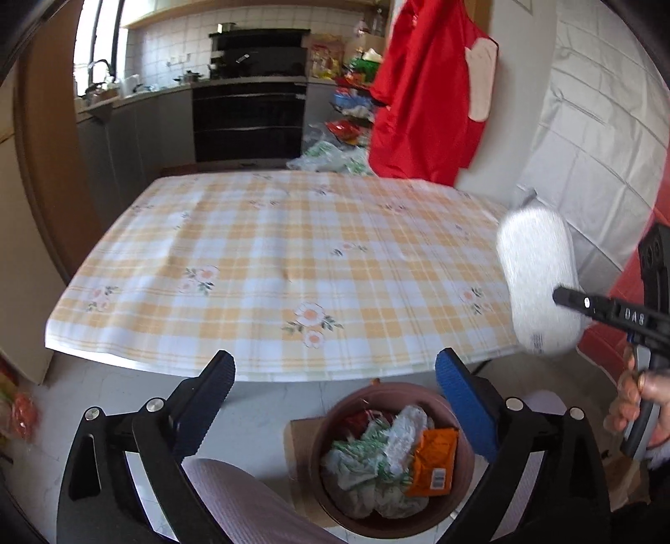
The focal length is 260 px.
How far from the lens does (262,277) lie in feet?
1.219

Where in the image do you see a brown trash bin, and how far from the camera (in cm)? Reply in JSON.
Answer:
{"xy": [364, 391], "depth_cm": 37.1}

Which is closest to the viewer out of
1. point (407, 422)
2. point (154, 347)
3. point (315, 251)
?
point (154, 347)

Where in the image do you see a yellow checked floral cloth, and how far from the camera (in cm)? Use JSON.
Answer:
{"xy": [293, 251], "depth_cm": 42.4}

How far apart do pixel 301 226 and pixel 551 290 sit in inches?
16.60

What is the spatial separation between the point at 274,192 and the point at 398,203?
0.308 metres

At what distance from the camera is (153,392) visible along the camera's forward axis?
2.047 ft

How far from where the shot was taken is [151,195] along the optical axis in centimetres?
53.9

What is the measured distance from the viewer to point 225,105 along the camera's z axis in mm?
1529

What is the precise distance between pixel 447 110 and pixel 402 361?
0.692 metres

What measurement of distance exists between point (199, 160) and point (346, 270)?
6.746 ft

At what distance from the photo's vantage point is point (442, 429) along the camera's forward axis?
13.27 inches

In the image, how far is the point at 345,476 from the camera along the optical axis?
275 millimetres

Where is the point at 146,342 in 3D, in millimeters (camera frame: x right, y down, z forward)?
(-240, 83, 259)

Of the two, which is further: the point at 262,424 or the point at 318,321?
the point at 262,424

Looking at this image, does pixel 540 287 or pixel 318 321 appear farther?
pixel 318 321

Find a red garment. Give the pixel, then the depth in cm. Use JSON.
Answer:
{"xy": [423, 91], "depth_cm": 54.7}

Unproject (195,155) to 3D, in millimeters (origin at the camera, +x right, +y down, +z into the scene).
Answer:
(-1150, -1027, 1748)

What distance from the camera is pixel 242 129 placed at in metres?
1.711

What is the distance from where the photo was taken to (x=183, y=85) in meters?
1.299

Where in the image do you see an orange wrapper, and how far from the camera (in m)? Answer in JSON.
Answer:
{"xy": [433, 459], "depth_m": 0.300}
